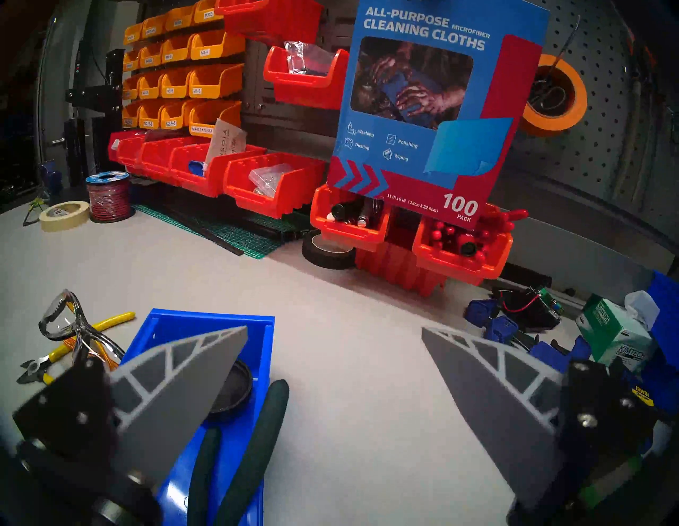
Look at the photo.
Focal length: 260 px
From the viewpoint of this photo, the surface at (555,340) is 333 millimeters away.
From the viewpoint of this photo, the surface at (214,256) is 425 millimeters away.
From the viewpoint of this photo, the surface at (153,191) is 617 millimeters away.
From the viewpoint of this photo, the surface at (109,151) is 527 millimeters away.
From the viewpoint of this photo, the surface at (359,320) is 347 millimeters away.
